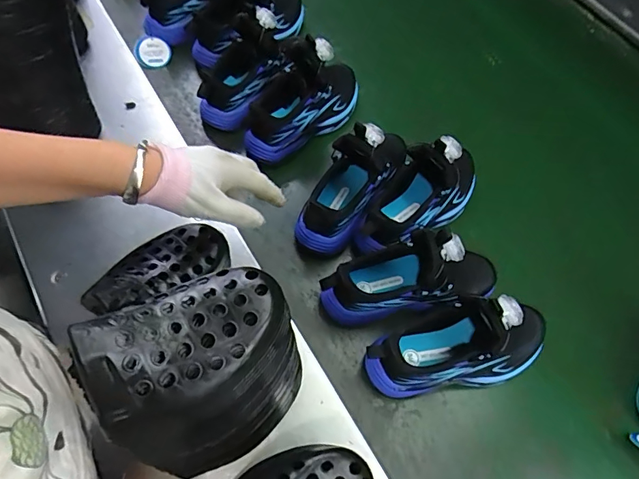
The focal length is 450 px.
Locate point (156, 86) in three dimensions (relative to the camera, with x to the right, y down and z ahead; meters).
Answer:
(-0.253, -0.238, 0.698)

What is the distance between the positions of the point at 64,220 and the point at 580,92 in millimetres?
860

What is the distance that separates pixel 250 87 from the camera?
0.634 m

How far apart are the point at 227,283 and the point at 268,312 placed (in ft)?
0.125

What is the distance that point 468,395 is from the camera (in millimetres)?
514

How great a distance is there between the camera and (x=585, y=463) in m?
0.496

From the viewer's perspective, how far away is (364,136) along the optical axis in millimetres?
514

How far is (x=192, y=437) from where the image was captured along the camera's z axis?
335 mm

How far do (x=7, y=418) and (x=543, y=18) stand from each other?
100.1 centimetres

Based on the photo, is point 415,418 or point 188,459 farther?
point 415,418

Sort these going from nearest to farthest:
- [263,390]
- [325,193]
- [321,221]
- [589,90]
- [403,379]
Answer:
[263,390]
[403,379]
[321,221]
[325,193]
[589,90]

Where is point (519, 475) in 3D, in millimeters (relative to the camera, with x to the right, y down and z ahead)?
(215, 254, 482)

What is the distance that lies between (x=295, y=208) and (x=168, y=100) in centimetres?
27.1

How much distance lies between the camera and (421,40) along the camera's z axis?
1.067m

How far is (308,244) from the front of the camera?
55.6cm

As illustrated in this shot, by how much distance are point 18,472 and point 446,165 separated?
46.6 centimetres

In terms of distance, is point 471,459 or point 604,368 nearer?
point 471,459

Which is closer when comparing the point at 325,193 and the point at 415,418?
the point at 415,418

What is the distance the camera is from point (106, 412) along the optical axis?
0.286 metres

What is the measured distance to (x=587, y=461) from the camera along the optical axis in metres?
0.498

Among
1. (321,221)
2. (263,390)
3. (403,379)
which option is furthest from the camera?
(321,221)

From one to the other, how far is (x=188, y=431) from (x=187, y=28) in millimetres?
603

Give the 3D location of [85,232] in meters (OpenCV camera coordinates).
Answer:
(-0.293, -0.008, 0.562)
